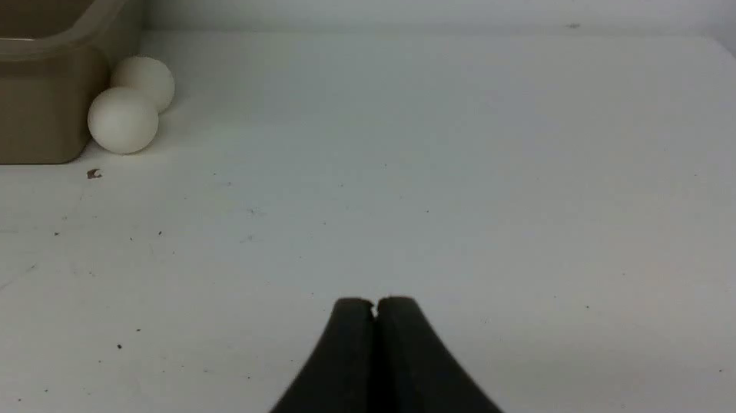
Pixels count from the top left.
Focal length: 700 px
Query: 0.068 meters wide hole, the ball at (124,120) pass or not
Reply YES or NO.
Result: YES
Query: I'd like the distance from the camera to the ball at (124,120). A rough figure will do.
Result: 41 centimeters
